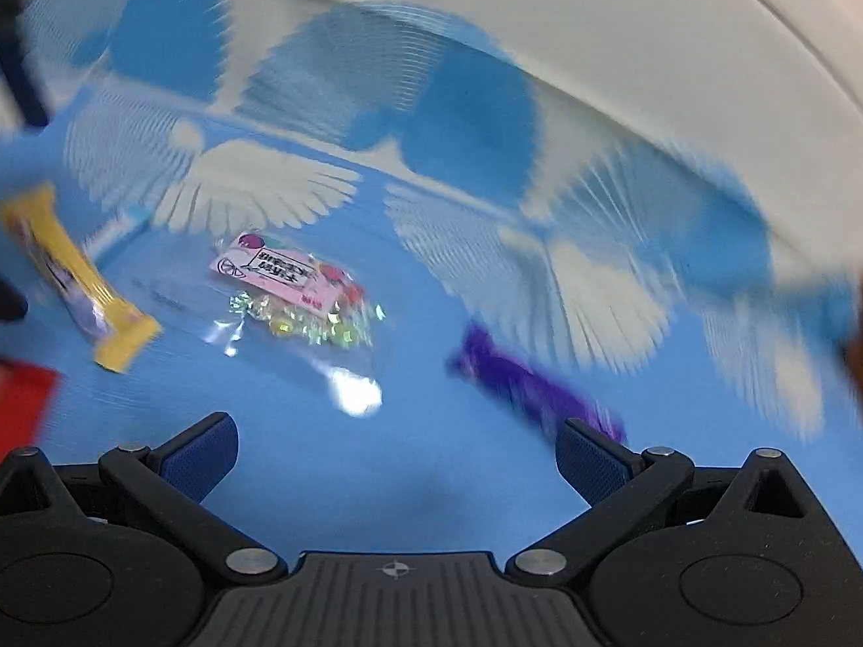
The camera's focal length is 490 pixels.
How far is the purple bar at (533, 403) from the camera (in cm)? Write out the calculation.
Actual size ≈ 2.8 cm
Edges: (523, 418), (551, 378)
Apparent size = √((551 - 523)² + (418 - 378)²) = 49 px
Distance = focal length · actual size / apparent size = 490 · 2.8 / 49 = 28.0 cm
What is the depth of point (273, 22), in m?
0.36
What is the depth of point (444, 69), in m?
0.38
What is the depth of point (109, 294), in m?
0.21
